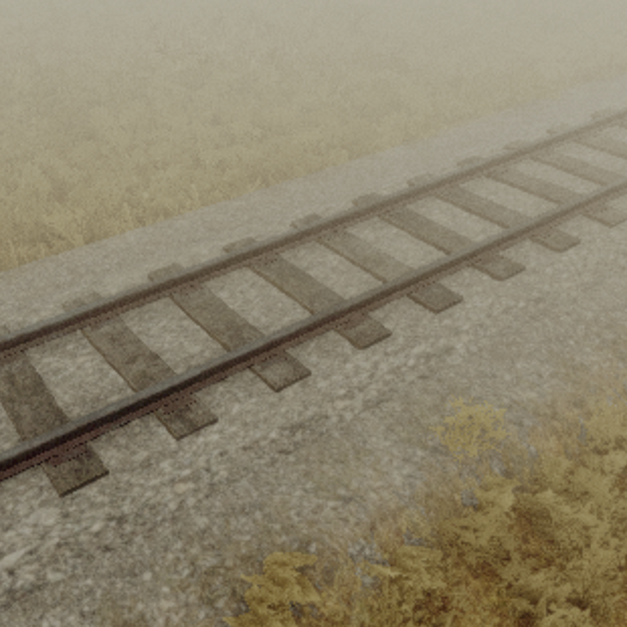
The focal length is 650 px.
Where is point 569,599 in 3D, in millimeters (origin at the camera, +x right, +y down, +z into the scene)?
(1985, 2283, 5280)

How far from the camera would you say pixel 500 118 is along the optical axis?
1302 centimetres

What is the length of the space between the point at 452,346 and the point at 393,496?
81.1 inches

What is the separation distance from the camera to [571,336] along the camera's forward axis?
24.0 ft

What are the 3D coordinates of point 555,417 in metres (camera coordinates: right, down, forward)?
(2.22, 1.01, 6.42)

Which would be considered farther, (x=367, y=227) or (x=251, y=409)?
(x=367, y=227)

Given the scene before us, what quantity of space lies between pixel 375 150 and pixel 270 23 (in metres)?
9.80

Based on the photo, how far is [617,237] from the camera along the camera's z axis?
8.89m

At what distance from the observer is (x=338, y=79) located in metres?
14.9

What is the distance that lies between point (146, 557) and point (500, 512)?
2.79 meters

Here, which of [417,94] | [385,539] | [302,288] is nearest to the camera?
[385,539]

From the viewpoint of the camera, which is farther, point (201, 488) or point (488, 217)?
point (488, 217)

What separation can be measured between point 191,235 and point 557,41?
1354 cm

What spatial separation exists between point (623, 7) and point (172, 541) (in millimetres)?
21989

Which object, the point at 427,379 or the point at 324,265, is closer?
the point at 427,379

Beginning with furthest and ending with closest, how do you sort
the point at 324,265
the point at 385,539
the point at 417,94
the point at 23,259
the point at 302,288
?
the point at 417,94
the point at 23,259
the point at 324,265
the point at 302,288
the point at 385,539

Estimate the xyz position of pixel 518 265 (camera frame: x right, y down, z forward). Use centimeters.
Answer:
(233, -51, 806)

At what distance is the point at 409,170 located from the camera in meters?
10.4

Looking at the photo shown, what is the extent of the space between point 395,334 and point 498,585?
263 centimetres

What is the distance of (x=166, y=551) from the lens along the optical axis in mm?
4702

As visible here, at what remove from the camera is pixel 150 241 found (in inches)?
336

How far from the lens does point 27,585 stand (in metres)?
4.32

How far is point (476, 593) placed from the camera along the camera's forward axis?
5.27 meters
